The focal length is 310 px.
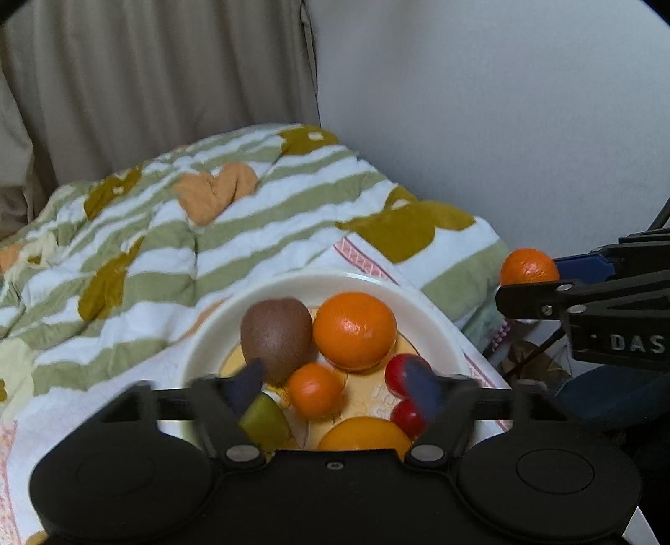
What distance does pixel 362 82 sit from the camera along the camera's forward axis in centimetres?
82.0

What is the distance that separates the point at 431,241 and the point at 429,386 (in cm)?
37.0

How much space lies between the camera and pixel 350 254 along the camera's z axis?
31.7 centimetres

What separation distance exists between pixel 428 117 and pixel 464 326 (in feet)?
1.798

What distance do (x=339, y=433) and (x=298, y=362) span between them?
67 millimetres

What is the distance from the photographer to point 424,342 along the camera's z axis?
0.743ft

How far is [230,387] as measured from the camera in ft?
0.354

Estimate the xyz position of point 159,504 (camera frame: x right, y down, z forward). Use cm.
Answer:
(-3.2, 3.8, 4.0)

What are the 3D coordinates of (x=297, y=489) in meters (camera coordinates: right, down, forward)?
(-0.007, 0.038, 0.052)

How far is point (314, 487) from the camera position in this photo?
0.174 ft

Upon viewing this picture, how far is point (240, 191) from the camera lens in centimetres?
70.5

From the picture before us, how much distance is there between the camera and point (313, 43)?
34.79 inches

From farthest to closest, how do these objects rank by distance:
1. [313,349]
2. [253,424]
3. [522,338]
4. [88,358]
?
[522,338]
[88,358]
[313,349]
[253,424]

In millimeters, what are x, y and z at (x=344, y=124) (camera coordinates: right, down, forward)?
(35, -604, 1015)

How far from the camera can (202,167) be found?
2.666ft

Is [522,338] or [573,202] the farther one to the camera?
[522,338]

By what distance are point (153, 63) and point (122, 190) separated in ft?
1.579

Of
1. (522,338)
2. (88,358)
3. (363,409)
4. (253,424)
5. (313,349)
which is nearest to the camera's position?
(253,424)

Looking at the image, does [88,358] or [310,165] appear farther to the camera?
[310,165]

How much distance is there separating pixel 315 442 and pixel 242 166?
2.349 feet

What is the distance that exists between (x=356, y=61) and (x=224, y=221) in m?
0.657

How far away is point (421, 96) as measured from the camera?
673 mm

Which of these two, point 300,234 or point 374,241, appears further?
point 300,234
